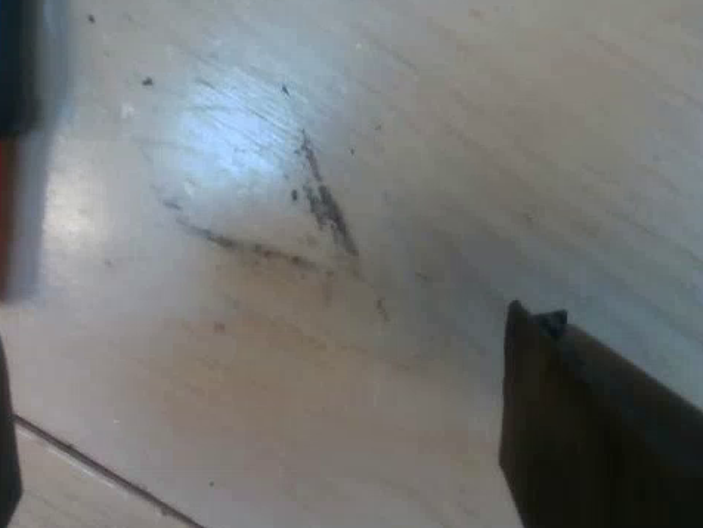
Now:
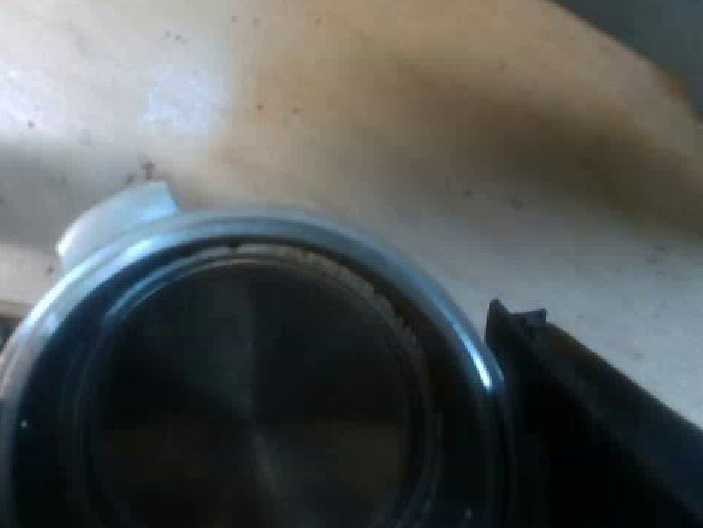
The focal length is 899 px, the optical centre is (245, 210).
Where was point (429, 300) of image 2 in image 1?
out of view
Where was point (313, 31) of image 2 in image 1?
out of view
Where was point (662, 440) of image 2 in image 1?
on the gripper
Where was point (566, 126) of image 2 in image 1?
out of view
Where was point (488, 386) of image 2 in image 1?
out of view
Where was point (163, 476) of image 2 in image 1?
out of view
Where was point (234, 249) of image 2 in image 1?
out of view
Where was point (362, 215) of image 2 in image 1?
out of view
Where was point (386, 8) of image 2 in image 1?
out of view
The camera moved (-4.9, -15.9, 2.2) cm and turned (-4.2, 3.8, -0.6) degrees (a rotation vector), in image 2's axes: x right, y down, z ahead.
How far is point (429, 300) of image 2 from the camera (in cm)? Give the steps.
Match in image 1: out of view, so can't triangulate
Depth by eye ≈ 10.0 cm
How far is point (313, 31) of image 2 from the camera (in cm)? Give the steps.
Match in image 1: out of view, so can't triangulate
Depth by eye ≈ 17.2 cm
